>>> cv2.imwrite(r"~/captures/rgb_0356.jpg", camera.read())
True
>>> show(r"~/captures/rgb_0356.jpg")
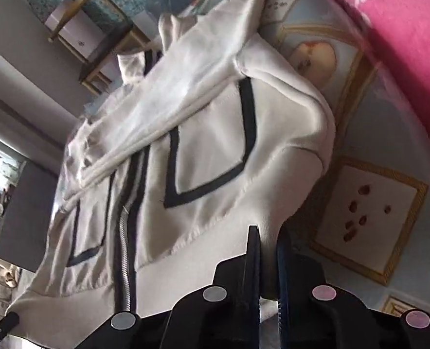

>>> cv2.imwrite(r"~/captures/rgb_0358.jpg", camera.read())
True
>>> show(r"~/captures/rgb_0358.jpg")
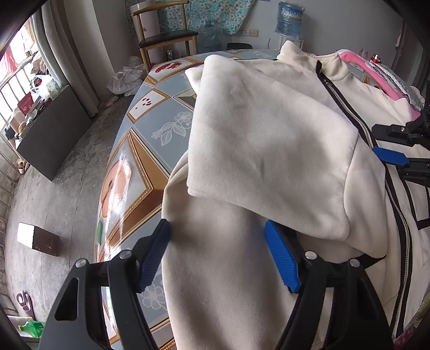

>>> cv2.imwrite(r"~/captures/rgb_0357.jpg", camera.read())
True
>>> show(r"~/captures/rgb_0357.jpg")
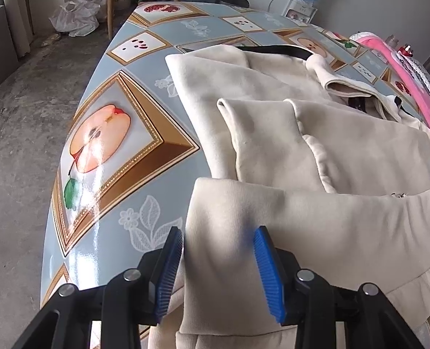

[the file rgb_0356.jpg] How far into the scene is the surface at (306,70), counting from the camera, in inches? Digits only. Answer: 9.8
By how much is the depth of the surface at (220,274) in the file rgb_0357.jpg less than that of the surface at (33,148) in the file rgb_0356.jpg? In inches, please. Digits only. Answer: 55.0
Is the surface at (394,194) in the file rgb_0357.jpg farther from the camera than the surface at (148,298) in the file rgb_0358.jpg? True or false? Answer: True
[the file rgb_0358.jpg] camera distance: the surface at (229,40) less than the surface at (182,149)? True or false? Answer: False
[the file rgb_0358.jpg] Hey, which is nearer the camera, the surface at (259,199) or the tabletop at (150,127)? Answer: surface at (259,199)
